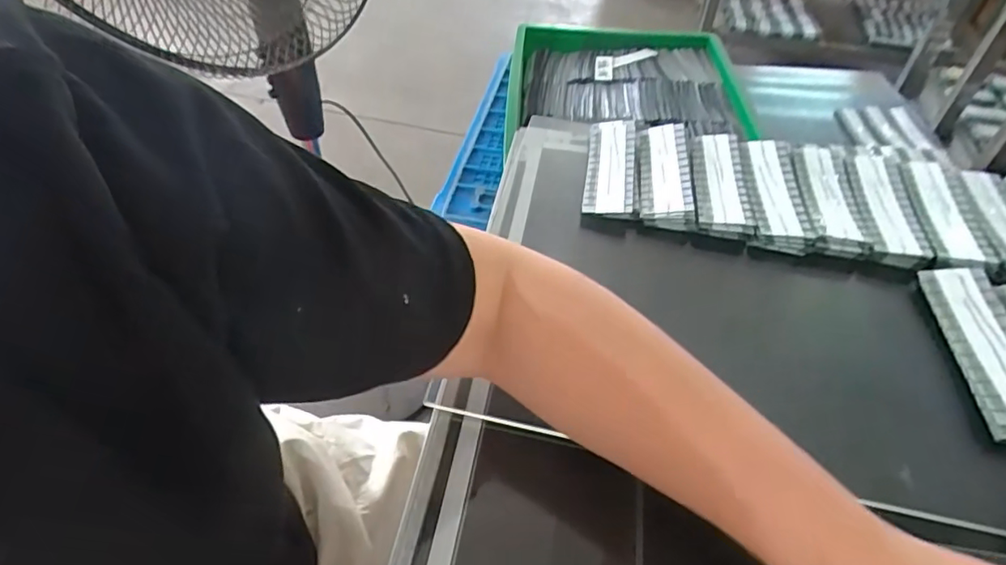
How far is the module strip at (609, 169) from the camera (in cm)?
48.7
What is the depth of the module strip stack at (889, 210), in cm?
46.0
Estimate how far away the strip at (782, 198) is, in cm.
46.6
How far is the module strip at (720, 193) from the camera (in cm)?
47.1
